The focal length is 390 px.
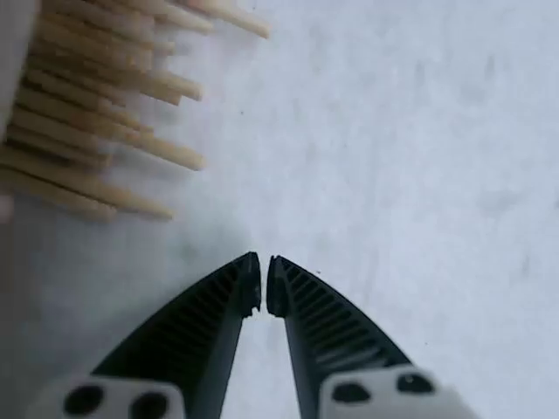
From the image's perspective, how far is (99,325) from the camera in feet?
0.44

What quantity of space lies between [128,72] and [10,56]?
34mm

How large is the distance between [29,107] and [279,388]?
0.13 m

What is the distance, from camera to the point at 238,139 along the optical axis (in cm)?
15.0

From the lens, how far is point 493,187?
184mm

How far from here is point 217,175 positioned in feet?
0.48

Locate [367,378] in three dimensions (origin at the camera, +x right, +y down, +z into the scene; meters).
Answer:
(0.015, 0.033, 0.077)

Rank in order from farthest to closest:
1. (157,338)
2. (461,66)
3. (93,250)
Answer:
(461,66) → (93,250) → (157,338)

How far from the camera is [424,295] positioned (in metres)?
0.17

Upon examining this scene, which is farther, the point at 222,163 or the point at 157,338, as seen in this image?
the point at 222,163

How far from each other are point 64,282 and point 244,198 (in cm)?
6.7

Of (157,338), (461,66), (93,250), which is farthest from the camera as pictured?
(461,66)

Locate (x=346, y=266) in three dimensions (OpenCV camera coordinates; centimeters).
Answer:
(2.3, 2.3, 16.0)

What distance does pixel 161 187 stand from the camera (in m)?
0.14

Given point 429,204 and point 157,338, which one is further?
point 429,204

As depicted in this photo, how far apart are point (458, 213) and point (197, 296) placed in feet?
0.41

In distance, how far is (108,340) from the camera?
0.436ft

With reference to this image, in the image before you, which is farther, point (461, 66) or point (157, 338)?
point (461, 66)

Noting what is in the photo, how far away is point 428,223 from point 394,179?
25 millimetres

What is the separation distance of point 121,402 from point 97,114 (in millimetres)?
94

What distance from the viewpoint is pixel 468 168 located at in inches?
7.08

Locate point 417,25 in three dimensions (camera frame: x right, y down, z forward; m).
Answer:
(0.056, -0.080, 0.173)

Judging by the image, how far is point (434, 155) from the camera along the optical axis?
17.5cm
